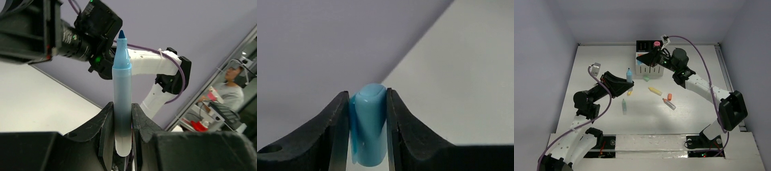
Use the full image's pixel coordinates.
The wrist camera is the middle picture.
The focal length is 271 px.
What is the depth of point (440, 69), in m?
0.604
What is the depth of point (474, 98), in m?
0.495
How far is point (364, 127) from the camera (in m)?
0.135
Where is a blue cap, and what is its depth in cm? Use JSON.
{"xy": [368, 131], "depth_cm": 13.6}
